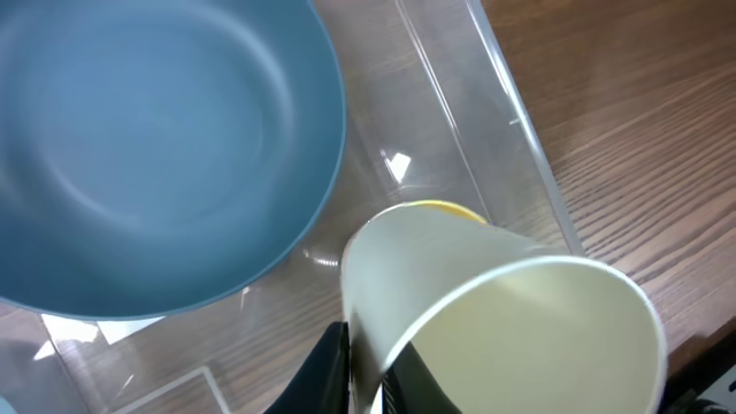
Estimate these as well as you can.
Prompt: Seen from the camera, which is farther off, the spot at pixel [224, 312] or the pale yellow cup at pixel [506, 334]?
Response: the spot at pixel [224, 312]

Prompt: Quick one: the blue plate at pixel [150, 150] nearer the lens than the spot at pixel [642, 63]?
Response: yes

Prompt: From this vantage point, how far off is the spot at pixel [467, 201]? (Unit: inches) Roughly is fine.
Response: roughly 11 inches

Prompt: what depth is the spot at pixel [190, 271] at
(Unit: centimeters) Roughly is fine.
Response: roughly 20 centimeters

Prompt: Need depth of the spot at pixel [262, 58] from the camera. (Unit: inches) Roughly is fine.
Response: roughly 9 inches

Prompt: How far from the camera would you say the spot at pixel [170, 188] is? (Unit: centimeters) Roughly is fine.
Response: roughly 22 centimeters

